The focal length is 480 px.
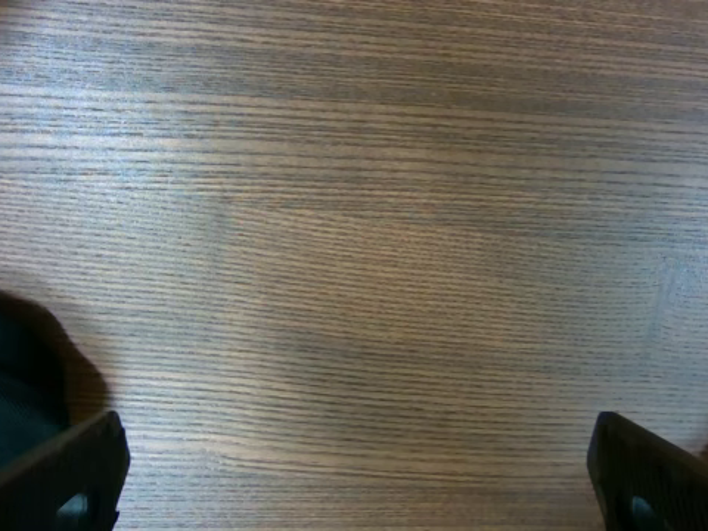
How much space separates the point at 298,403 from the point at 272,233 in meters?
0.063

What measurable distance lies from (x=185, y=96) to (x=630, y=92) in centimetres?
14.9

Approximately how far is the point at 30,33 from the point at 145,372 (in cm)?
11.4

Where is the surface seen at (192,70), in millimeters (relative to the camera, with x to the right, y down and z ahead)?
(-51, -61, 151)

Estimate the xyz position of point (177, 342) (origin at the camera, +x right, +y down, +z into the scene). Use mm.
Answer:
(-62, 27, 168)

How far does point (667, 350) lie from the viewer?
182mm

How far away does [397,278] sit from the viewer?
169 millimetres

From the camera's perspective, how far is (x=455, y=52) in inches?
6.09

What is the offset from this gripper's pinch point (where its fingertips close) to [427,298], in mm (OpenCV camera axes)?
(25, -22, 76)

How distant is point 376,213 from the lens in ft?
0.537

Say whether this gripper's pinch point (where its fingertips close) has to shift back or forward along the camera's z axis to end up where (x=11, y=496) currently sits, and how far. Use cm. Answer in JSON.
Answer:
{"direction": "back", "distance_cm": 2.9}

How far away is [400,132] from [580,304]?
9.2 centimetres

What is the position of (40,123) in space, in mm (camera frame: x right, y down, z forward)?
(-98, -45, 151)

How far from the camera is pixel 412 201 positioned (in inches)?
6.44

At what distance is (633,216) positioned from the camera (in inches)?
6.69

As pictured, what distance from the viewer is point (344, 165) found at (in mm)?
160

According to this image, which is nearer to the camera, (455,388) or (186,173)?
(186,173)

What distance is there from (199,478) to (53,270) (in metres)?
0.091

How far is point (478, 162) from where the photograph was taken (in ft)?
0.532

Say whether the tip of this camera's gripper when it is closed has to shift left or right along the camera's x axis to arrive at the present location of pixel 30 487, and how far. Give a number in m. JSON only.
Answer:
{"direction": "left", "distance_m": 0.048}

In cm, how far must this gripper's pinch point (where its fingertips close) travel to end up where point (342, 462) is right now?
9.6

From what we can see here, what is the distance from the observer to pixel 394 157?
16.0 centimetres

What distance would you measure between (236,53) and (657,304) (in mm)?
174

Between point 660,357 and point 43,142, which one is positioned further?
point 660,357
